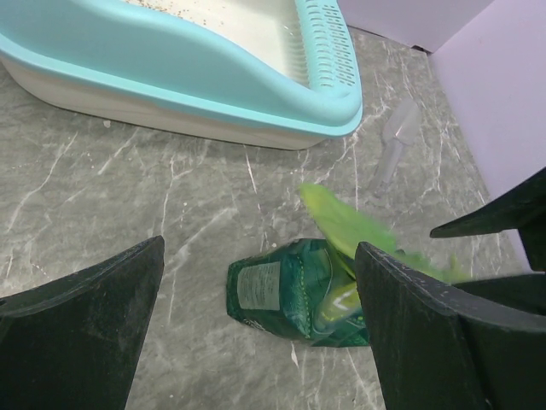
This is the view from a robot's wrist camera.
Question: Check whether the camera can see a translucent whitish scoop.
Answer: yes

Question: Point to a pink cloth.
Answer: I'd need a view that shows the pink cloth, and this one doesn't.

